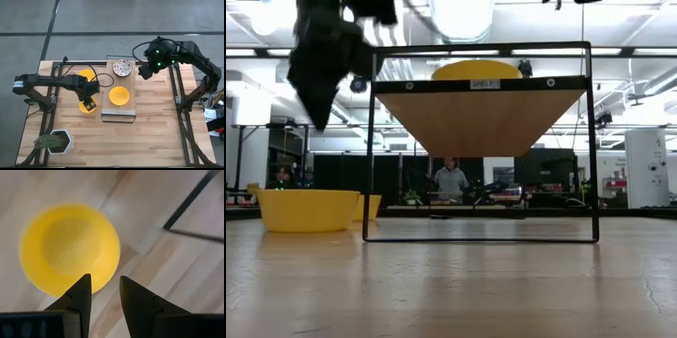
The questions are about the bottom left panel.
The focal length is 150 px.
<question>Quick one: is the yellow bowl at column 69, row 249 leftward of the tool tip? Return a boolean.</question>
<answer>True</answer>
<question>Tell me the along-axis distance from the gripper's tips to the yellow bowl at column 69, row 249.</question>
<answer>The yellow bowl at column 69, row 249: 11.6 cm.</answer>
